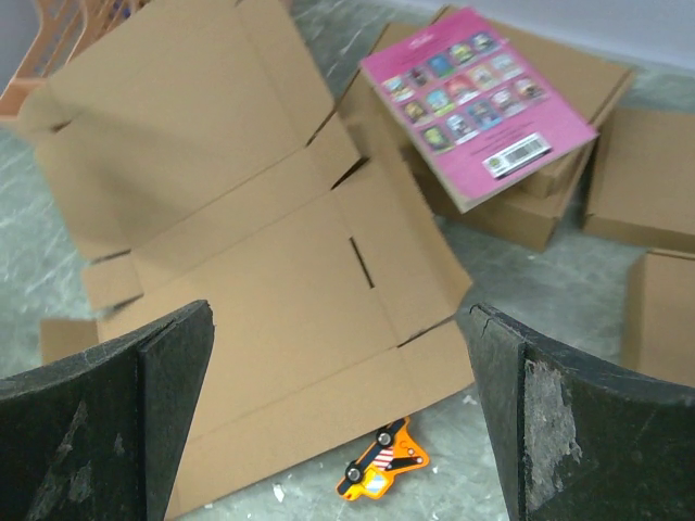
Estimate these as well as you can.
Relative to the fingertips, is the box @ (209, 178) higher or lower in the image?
In the image, the box @ (209, 178) appears higher than the fingertips.
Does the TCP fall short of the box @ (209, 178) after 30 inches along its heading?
No
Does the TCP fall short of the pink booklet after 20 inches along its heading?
No
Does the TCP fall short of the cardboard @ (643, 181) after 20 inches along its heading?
No
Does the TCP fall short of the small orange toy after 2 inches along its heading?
No
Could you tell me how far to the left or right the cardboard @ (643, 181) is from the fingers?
Approximately 10.8 inches right.
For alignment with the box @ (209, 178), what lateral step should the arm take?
6.6 inches left or so.
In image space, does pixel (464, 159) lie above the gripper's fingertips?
Yes.
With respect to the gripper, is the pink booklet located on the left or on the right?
Right.
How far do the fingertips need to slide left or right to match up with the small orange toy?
It comes to 1.4 inches right.
